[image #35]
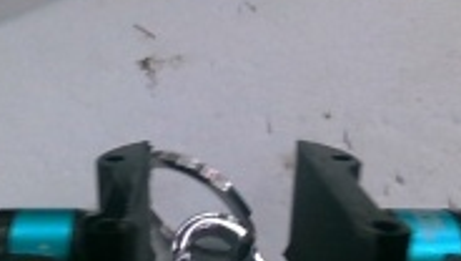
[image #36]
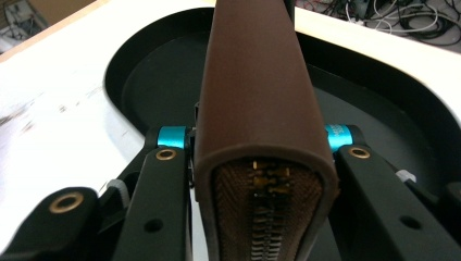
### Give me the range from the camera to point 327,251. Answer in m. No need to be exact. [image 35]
0.09 m.

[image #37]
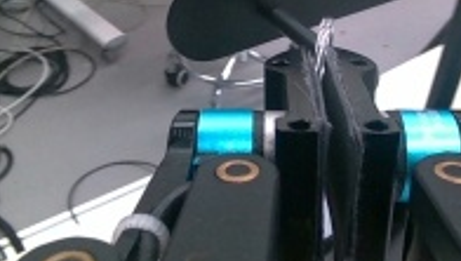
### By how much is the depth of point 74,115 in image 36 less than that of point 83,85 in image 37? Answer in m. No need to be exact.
1.13 m.

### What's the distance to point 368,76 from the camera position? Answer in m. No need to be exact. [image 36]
0.18 m.

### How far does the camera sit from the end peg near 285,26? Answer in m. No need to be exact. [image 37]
0.12 m.

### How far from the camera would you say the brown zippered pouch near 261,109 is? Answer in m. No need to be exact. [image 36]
0.06 m.

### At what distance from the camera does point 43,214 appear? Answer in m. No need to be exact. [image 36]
0.05 m.

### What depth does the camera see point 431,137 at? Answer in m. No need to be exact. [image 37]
0.08 m.

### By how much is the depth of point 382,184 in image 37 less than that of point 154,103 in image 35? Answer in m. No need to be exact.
0.07 m.

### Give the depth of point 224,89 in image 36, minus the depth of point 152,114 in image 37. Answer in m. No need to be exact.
-1.22 m.

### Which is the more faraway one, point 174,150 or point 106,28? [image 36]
Point 106,28.

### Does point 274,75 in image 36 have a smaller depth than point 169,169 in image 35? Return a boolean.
True

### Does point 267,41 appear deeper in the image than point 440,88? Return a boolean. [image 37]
False

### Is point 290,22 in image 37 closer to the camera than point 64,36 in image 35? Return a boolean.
True

